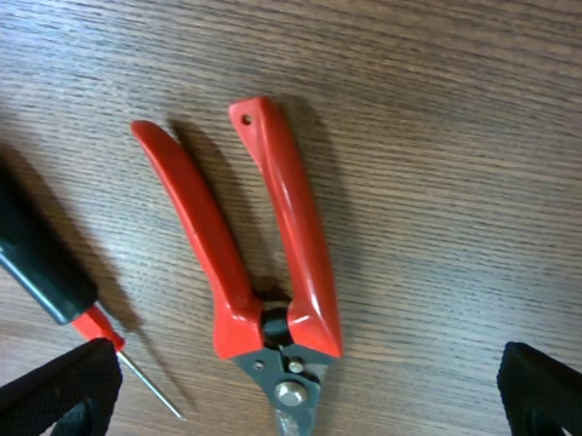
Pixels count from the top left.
Prompt: Right or left — which way should the gripper go to line up with the pliers at <283, 343>?
Response: Left.

Prompt: Will the fingertips go beyond the pliers at <283, 343> if the gripper is pushed forward 90 mm? Write 1 for yes and 0 for no.
Response: 1

